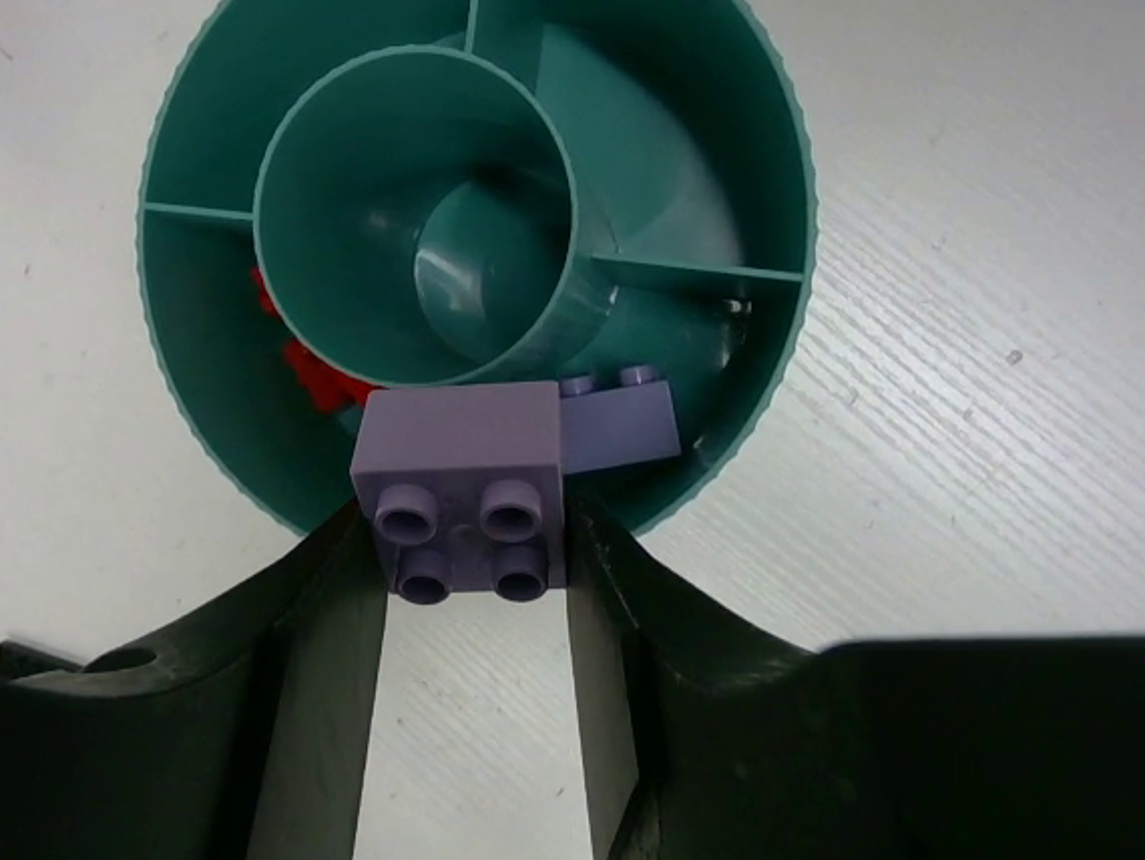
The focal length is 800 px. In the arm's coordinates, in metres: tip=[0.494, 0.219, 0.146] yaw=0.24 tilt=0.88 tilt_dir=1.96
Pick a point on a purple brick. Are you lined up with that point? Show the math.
Purple brick: pixel (454, 467)
Going straight down, the gripper lands at: (478, 506)
Error right in the image ≈ 0.002 m
Error up in the image ≈ 0.010 m
Image right, in the arm's axes = (cos(yaw), sin(yaw)) = (cos(0.24), sin(0.24)) = (0.971, 0.238)
Image up, in the arm's axes = (-sin(yaw), cos(yaw)) = (-0.238, 0.971)
Move = error right · image right + error up · image up = 0.002 · (0.971, 0.238) + 0.010 · (-0.238, 0.971) = (0.000, 0.010) m
Goal = tip + move = (0.494, 0.219) + (0.000, 0.010) = (0.494, 0.229) m
Distance to move = √(0.000² + 0.010²) = 0.010 m
Lined up (within 0.02 m)? 0.010 < 0.02, so yes
